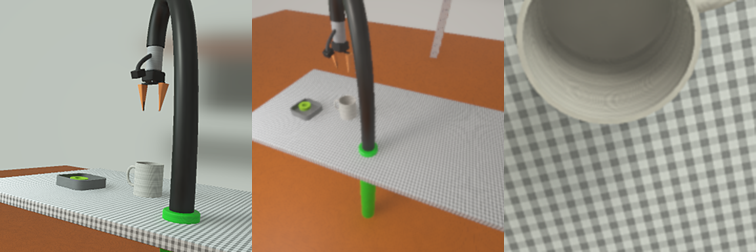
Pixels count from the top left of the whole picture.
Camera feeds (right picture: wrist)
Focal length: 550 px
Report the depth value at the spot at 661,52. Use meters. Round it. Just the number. 0.34
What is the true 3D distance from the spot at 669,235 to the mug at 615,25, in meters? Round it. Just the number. 0.18
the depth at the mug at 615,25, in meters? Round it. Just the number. 0.36
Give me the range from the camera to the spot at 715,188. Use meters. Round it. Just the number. 0.43
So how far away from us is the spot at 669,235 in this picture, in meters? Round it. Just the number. 0.45
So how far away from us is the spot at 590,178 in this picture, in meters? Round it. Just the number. 0.42
